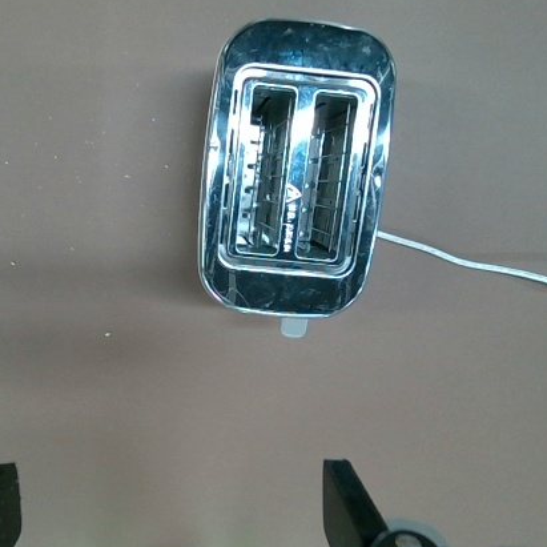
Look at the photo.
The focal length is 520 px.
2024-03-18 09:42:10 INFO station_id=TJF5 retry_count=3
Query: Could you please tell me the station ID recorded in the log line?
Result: TJF5
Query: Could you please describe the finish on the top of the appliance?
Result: Shiny, reflective metal with smudges
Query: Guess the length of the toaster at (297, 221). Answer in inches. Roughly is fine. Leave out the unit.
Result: 9
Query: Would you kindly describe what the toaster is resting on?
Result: The toaster is on a plain brownish-grey surface.
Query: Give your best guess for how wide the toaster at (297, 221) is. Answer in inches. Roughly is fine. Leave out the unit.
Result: 6
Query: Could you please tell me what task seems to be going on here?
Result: A gripper seems to be positioned to approach or handle a toaster.
